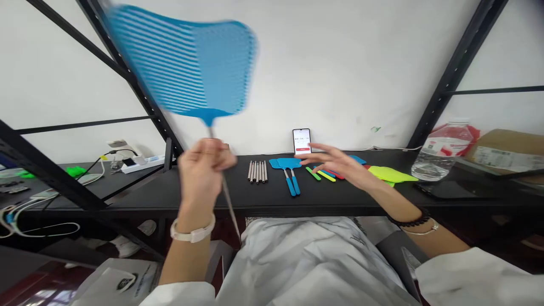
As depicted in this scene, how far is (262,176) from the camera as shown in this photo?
1.569 feet

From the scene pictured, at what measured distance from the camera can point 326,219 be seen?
0.468 metres

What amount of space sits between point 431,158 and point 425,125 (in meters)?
0.305

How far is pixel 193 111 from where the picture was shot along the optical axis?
14.8 cm

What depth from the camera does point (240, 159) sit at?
64.9cm

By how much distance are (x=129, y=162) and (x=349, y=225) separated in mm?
980

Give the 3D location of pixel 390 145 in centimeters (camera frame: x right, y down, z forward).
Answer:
(55.9, -4.9, 65.4)

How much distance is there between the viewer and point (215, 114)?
15.3cm

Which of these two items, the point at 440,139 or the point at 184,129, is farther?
the point at 184,129

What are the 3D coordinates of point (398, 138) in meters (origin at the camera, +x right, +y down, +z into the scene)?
(0.578, -0.094, 0.631)

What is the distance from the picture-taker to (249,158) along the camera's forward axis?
0.657 m

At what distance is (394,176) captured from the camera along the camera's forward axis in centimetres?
41.5

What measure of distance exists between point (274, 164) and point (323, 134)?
12.22 inches

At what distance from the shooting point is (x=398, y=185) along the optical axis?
1.284 ft

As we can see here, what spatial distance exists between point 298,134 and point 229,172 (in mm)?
371

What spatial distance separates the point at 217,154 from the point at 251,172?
34.3cm

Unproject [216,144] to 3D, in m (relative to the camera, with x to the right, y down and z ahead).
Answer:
(-0.074, -0.016, 0.172)

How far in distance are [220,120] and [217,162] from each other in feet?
1.807

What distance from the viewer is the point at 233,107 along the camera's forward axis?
0.493 ft
